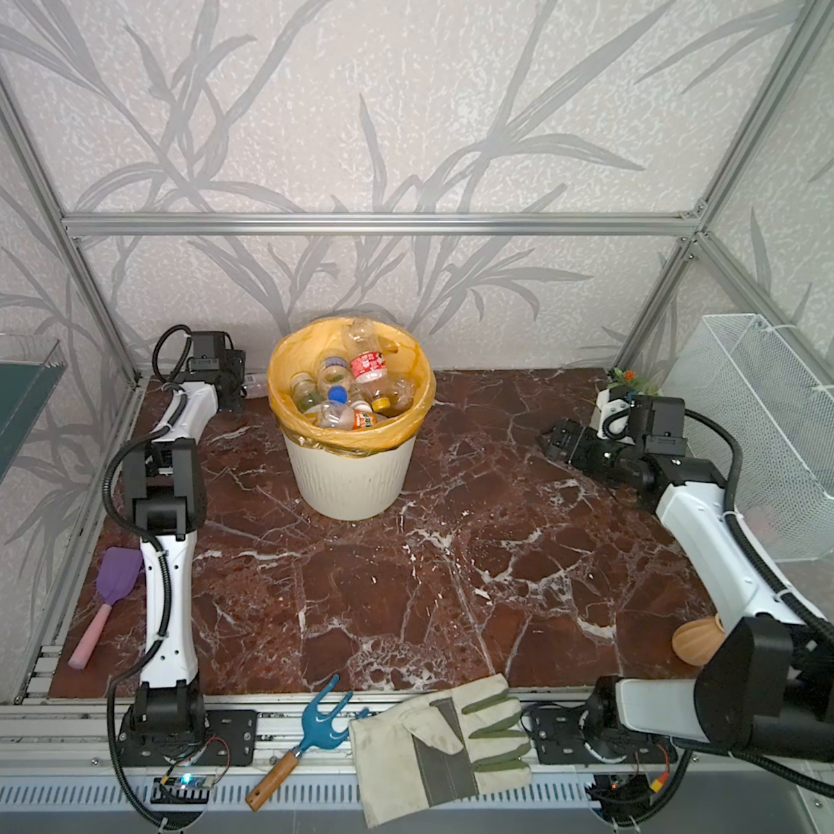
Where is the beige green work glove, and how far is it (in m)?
(470, 738), 0.741 m
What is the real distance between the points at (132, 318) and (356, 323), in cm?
56.9
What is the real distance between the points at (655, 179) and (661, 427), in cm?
54.0
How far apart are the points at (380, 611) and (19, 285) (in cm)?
83.3
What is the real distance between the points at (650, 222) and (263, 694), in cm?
107.0
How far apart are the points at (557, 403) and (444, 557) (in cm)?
48.5
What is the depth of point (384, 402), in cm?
86.3
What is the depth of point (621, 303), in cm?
112.7
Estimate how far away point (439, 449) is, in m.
1.091
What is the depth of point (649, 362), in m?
1.160
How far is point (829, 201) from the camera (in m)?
0.732
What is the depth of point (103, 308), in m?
1.088
